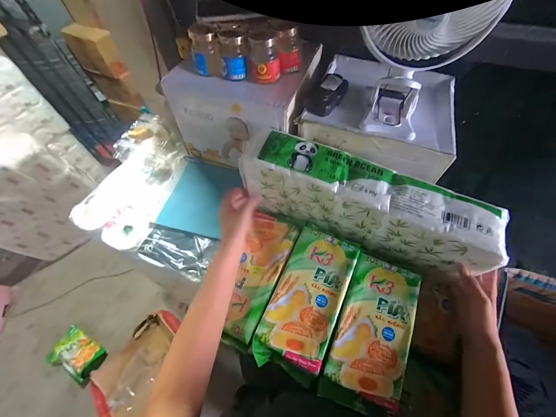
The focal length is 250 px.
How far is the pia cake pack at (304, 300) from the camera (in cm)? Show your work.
Edges: (306, 226), (259, 366)
True span ≈ 25.0 cm
Apparent span = √((306 − 259)² + (366 − 226)²) = 148 px
Distance from the camera = focal length × true span ÷ apparent span = 250 × 25.0 ÷ 148 = 42.2 cm
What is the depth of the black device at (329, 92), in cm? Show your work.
Edges: (341, 75), (310, 113)
True span ≈ 8.4 cm
Apparent span = √((341 − 310)² + (113 − 75)²) = 49 px
Distance from the camera = focal length × true span ÷ apparent span = 250 × 8.4 ÷ 49 = 42.9 cm
